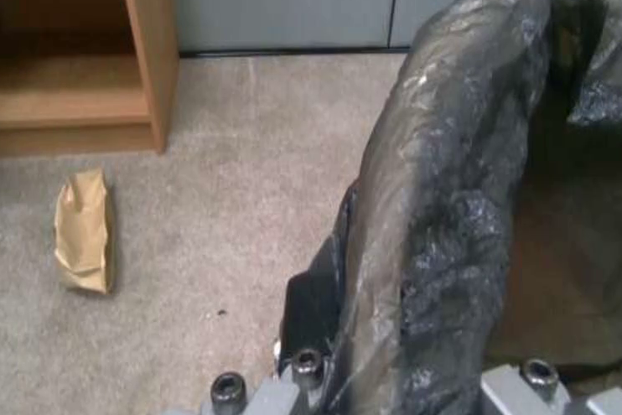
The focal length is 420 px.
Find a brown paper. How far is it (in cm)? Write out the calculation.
Location: (85, 255)
Opposite edges: (82, 172), (85, 288)
Span in the image = √((85 − 82)² + (288 − 172)²) = 116 px
True span ≈ 19.4 cm
Depth = focal length × true span / span in the image = 420 × 19.4 / 116 = 70.2 cm
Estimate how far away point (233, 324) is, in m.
0.667
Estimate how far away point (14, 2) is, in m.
0.975
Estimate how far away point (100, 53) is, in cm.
97.0
